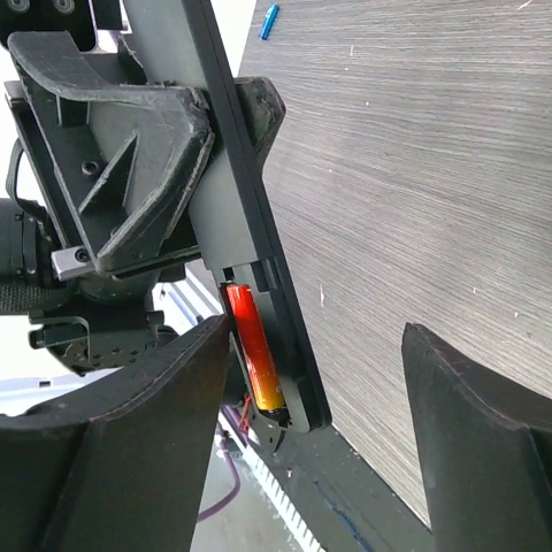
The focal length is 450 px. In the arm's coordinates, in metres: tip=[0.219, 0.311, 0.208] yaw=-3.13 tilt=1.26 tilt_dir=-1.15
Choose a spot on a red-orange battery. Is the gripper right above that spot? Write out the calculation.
Red-orange battery: pixel (258, 359)
Spot straight below the gripper: (314, 329)
Gap right in the image ≈ -0.003 m
Gap up in the image ≈ -0.010 m
Image right, in the arm's axes = (cos(yaw), sin(yaw)) = (cos(-3.13), sin(-3.13)) = (-1.000, -0.012)
Image up, in the arm's axes = (-sin(yaw), cos(yaw)) = (0.012, -1.000)
Move = gap right × image right + gap up × image up = -0.003 × (-1.000, -0.012) + (-0.010) × (0.012, -1.000) = (0.003, 0.010) m
Target = tip + move = (0.219, 0.311) + (0.003, 0.010) = (0.222, 0.321) m
Length of the move = √(0.003² + 0.010²) = 0.010 m
Lined up (within 0.02 m)? 0.010 < 0.02, so yes
